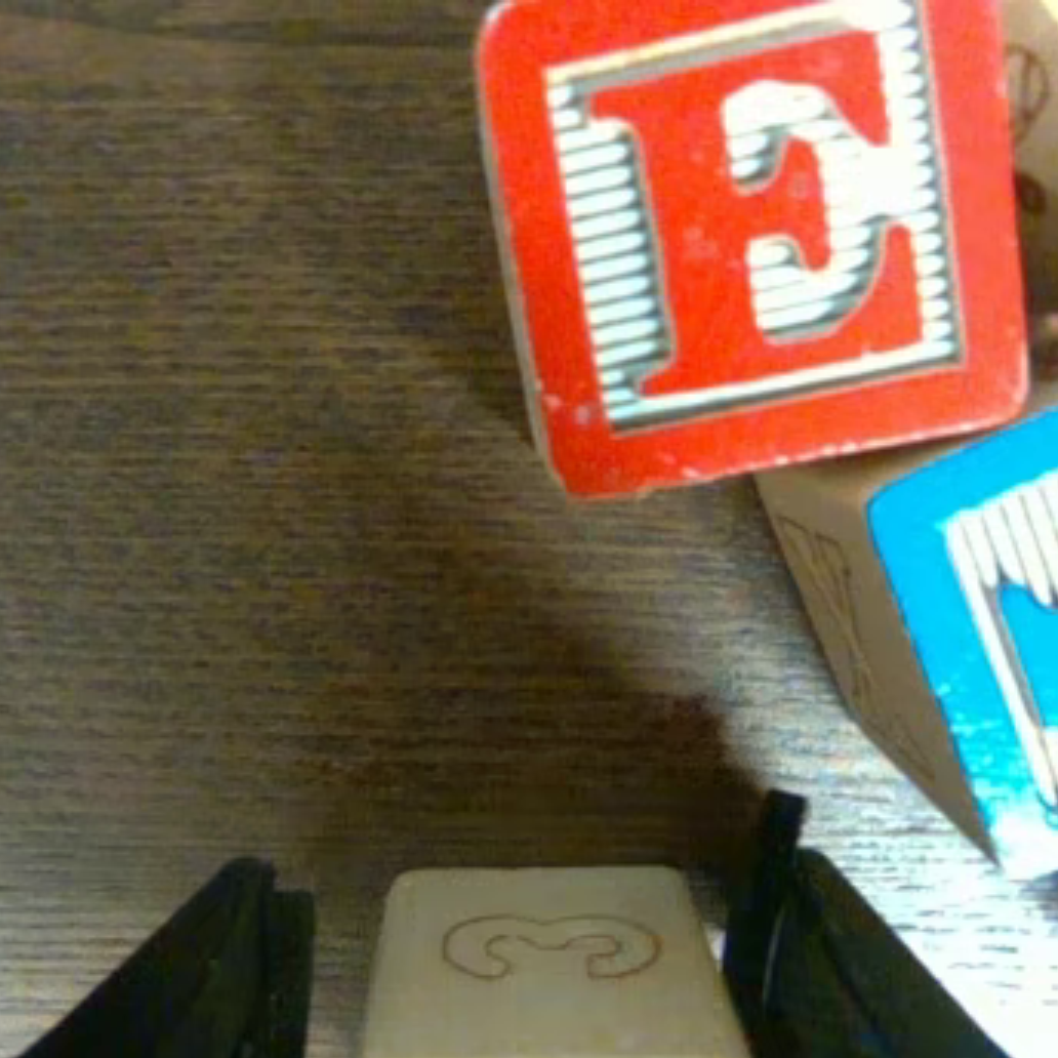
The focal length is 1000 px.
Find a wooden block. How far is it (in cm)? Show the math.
Pixel: (545, 1004)
Endpoints: (373, 987), (721, 987)
Apparent size = 721 - 373 = 348 px
Physical size ≈ 2.8 cm
Depth = focal length × physical size / apparent size = 1000 × 2.8 / 348 = 8.0 cm
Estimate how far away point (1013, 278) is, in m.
0.061
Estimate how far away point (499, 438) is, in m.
0.096
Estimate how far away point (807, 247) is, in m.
0.062
